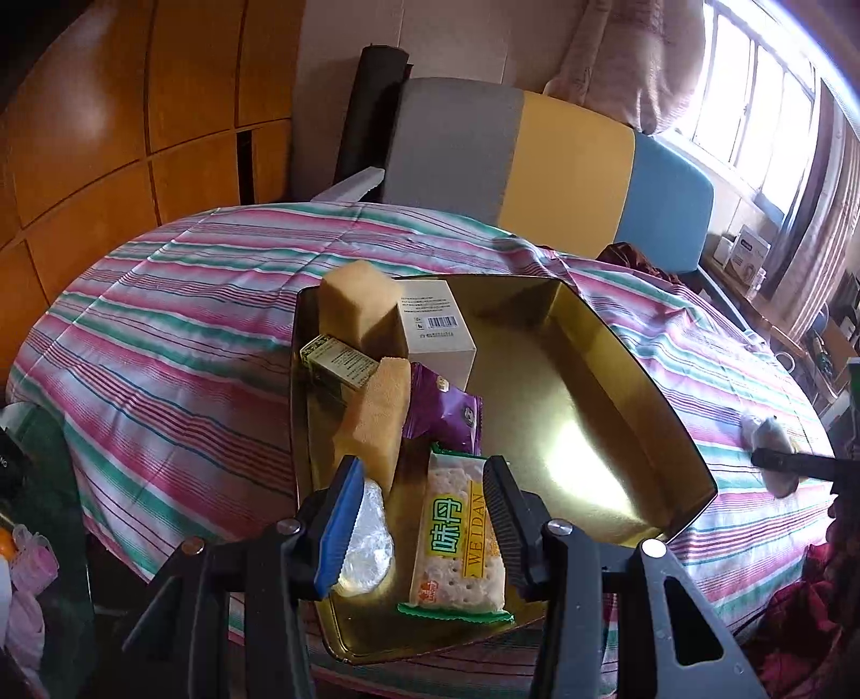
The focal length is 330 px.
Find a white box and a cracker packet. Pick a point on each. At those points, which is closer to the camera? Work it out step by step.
White box: pixel (434, 338), depth ≈ 23.8 cm
Cracker packet: pixel (458, 576), depth ≈ 14.9 cm
Comparison: 14.9 < 23.8
Closer to the camera: cracker packet
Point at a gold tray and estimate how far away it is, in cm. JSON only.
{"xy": [586, 433], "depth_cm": 25.9}
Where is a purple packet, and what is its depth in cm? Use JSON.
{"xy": [443, 413], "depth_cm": 20.6}
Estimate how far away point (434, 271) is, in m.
0.412
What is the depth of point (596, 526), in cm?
20.1
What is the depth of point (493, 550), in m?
0.159
